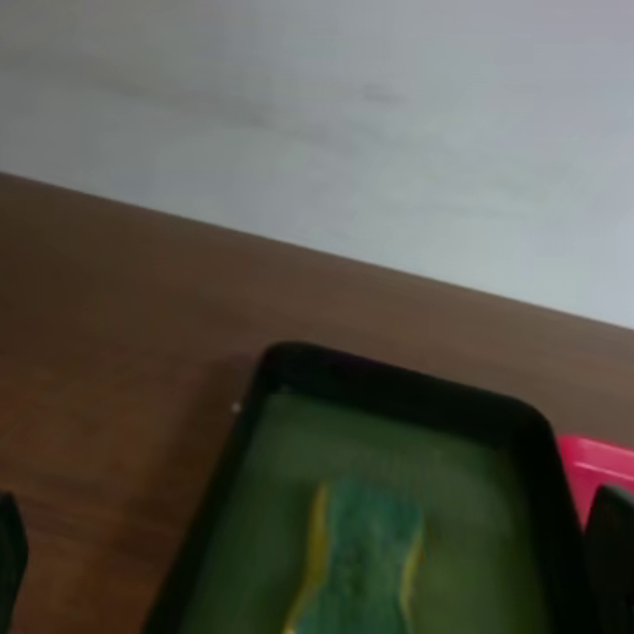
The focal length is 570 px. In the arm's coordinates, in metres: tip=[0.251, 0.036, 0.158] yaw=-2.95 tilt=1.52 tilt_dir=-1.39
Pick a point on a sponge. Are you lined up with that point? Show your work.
Sponge: at (365, 525)
Where the gripper would land if it went straight down: below the picture
Error right in the picture ≈ 0.057 m
Error up in the picture ≈ 0.126 m
Picture right, in the arm's axes = (cos(yaw), sin(yaw)) = (cos(-2.95), sin(-2.95)) = (-0.982, -0.190)
Picture up, in the arm's axes = (-sin(yaw), cos(yaw)) = (0.190, -0.982)
Move = error right × picture right + error up × picture up = 0.057 × (-0.982, -0.190) + 0.126 × (0.190, -0.982) = (-0.032, -0.135) m
New position = tip + move = (0.251, 0.036) + (-0.032, -0.135) = (0.219, -0.099) m
Length of the move = √((-0.032)² + (-0.135)²) = 0.139 m
Lined up (within 0.02 m)? 0.139 ≥ 0.02, so no
